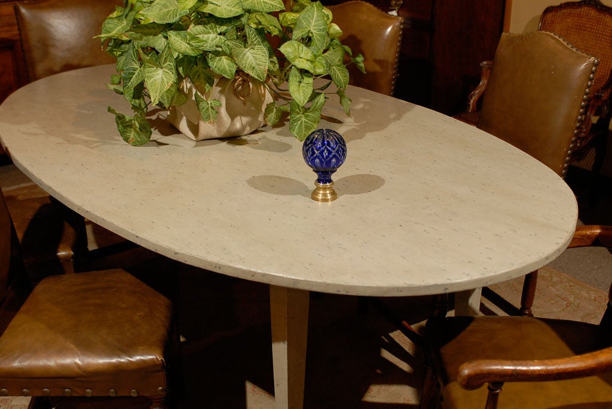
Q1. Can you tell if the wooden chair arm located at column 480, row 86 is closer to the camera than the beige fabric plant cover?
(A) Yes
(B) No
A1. (B) No

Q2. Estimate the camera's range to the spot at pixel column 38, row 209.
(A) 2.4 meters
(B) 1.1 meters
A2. (A) 2.4 meters

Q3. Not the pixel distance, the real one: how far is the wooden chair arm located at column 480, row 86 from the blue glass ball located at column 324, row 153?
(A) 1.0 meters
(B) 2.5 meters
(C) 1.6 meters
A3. (C) 1.6 meters

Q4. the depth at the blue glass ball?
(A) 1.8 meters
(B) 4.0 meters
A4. (A) 1.8 meters

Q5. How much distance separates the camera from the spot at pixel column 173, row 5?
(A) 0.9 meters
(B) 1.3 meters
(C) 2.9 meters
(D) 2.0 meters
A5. (D) 2.0 meters

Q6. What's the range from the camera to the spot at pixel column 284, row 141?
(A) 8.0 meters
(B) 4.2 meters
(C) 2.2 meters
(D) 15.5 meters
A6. (C) 2.2 meters

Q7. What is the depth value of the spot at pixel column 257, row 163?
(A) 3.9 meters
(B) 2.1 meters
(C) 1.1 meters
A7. (B) 2.1 meters

